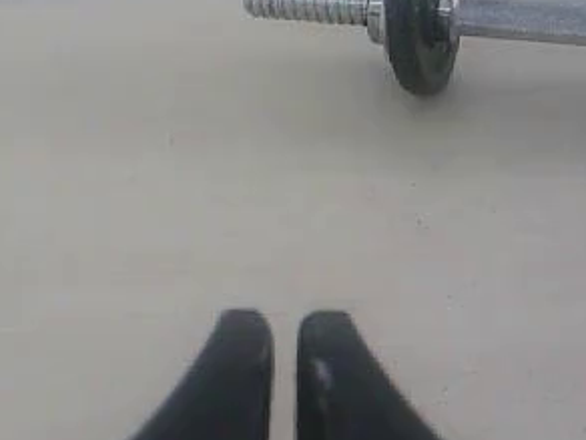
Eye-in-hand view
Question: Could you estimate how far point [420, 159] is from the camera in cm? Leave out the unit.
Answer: 43.8

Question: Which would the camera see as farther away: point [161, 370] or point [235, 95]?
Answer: point [235, 95]

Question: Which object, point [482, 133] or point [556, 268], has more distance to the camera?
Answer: point [482, 133]

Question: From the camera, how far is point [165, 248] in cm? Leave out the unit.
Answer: 40.5

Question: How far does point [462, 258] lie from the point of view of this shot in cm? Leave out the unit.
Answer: 37.9

